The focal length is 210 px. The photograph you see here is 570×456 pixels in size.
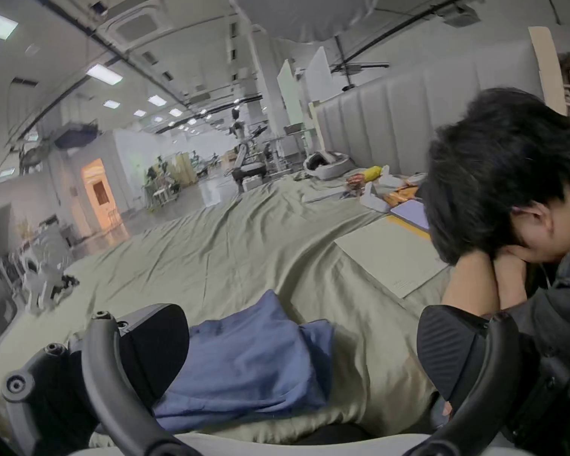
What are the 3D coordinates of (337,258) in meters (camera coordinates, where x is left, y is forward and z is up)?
(-0.097, 0.388, -0.057)

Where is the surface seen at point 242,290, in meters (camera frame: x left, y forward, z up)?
(0.080, 0.386, -0.117)

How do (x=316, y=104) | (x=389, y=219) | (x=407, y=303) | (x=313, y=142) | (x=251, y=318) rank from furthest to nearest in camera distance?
(x=313, y=142)
(x=316, y=104)
(x=389, y=219)
(x=251, y=318)
(x=407, y=303)

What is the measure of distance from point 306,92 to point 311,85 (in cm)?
44.3

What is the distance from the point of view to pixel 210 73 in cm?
631.3

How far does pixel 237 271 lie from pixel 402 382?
1.210 ft

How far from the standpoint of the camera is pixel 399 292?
26.7 centimetres

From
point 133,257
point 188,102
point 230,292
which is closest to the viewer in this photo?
point 230,292

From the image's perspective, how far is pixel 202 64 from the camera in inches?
238.23

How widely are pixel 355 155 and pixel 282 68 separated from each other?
3966mm

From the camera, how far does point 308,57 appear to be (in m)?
5.429

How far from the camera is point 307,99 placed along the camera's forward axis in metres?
3.609

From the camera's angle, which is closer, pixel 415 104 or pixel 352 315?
pixel 352 315

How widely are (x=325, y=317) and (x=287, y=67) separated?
4.423m

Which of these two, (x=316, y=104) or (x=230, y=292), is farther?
(x=316, y=104)

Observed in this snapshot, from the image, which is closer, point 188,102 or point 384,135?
point 384,135

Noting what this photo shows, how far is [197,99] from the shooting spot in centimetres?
676.6

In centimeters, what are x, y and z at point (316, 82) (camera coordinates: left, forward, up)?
(-46.2, 279.3, 225.2)

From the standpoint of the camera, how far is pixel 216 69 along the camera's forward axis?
20.527 feet

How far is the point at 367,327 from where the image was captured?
237 mm

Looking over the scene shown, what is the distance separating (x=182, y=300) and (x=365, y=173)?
0.681m

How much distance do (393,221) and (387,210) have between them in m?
0.050

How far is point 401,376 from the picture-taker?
165 millimetres
